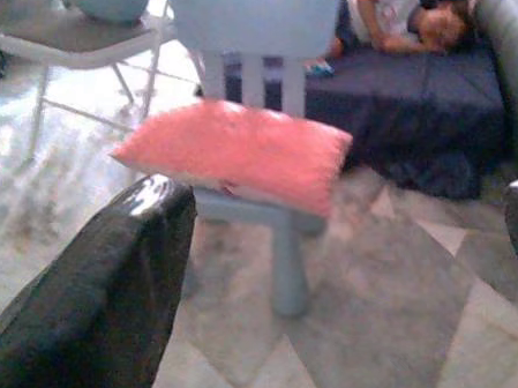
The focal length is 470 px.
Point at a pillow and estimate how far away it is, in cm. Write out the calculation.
Pixel: (227, 147)
Opposite edges: (143, 124), (337, 174)
Apparent span = sqrt((337 - 143)^2 + (174 - 124)^2) = 200 px
True span ≈ 40.2 cm
Depth = focal length * true span / apparent span = 470 * 40.2 / 200 = 94.5 cm
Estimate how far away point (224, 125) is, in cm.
91.4
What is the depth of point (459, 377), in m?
0.886
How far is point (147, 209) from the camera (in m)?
0.080
